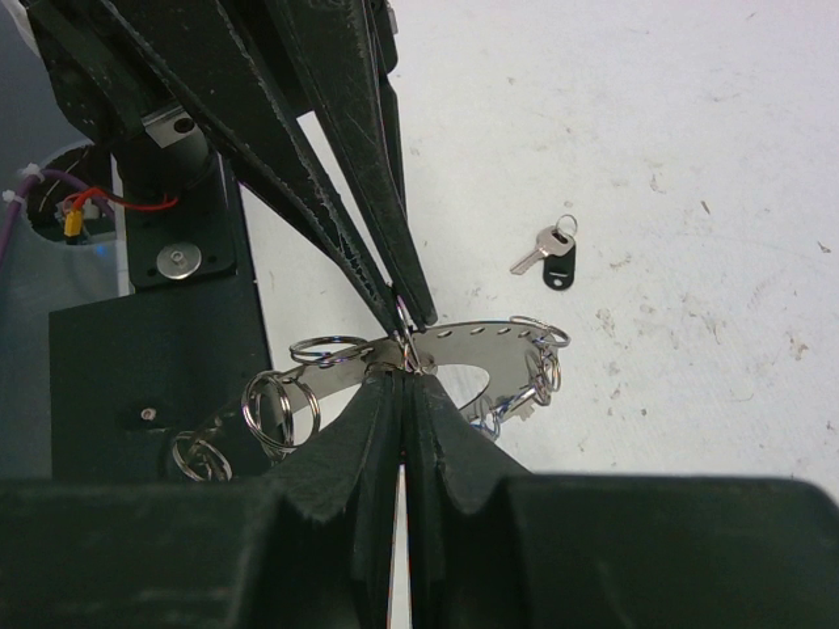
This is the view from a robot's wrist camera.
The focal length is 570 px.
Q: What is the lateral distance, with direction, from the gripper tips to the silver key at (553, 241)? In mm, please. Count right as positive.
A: 107
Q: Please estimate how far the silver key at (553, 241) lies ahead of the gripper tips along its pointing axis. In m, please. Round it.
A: 0.23
